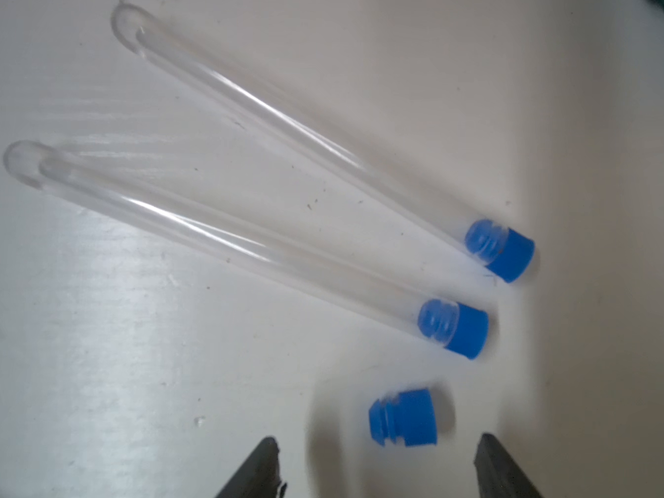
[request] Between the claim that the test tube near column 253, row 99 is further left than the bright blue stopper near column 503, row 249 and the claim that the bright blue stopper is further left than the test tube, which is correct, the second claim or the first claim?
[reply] the first claim
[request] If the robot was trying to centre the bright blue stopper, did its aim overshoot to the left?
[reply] yes
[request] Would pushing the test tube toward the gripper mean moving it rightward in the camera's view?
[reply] yes
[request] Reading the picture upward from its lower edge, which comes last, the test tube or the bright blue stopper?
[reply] the test tube
